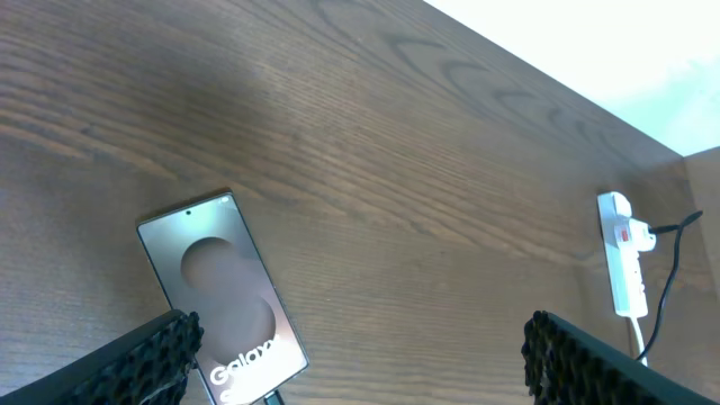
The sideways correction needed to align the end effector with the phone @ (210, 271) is twelve centimetres left.
